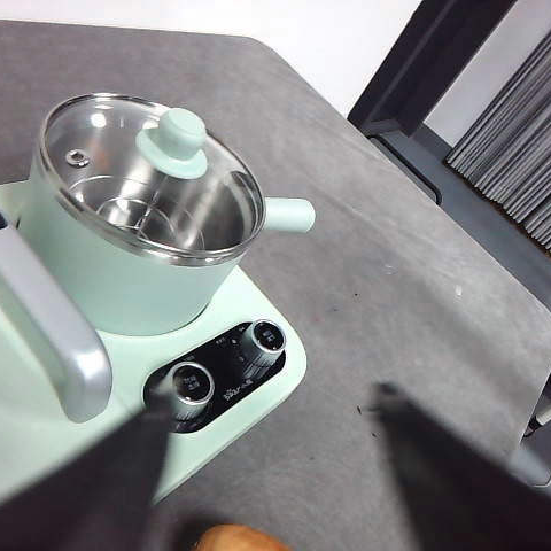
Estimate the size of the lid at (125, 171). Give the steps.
True size ≈ 15.2 cm
Opposite edges: (40, 148), (263, 209)
Size in pixels = √((263 − 40)² + (209 − 148)²) = 231 px
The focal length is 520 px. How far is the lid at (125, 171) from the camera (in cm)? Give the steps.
Depth = focal length × true size / size in pixels = 520 × 15.2 / 231 = 34.2 cm
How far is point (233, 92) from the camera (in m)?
0.82
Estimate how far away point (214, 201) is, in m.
0.39
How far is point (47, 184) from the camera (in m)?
0.31
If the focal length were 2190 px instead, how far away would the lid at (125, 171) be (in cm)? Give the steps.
Depth = focal length × true size / size in pixels = 2190 × 15.2 / 231 = 144.1 cm
